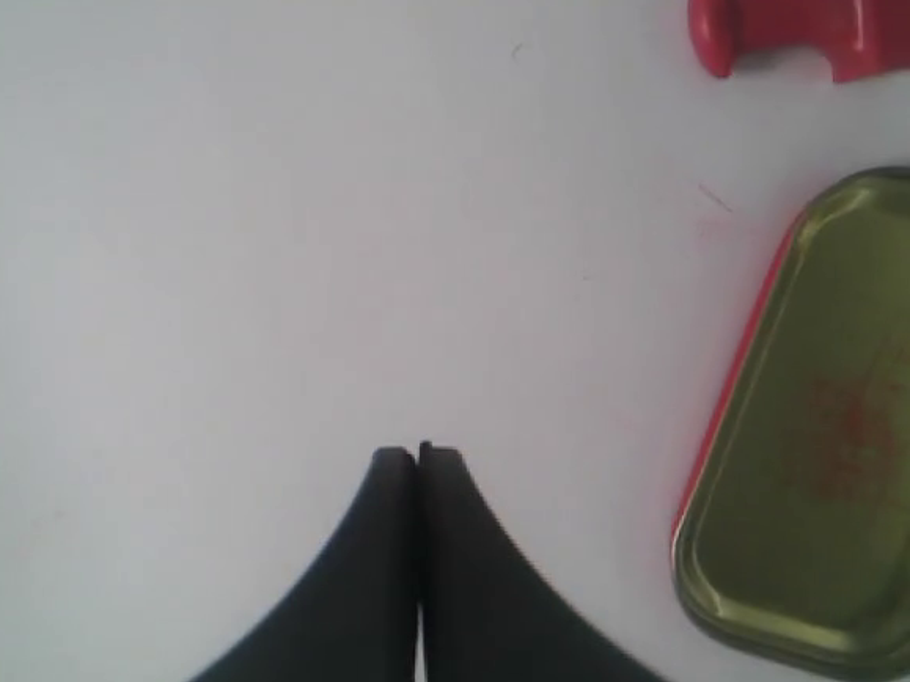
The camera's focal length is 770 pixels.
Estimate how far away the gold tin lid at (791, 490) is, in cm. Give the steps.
Real span: about 12.2 cm
Edges: (791, 230), (791, 662)
Span in pixels = 662 - 230 = 432 px
Depth = focal length * real span / span in pixels = 770 * 12.2 / 432 = 21.7 cm
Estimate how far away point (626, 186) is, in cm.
20.8
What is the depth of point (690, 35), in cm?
19.9
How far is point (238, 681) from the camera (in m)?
0.063
